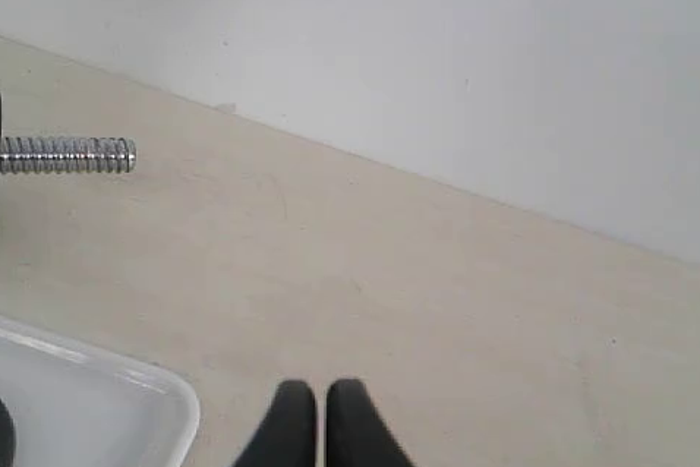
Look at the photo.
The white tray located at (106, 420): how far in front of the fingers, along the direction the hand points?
I'd say 196 mm.
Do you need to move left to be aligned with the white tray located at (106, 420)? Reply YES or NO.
YES.
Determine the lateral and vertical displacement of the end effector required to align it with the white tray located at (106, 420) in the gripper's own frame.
Move 106 mm left and 134 mm down.
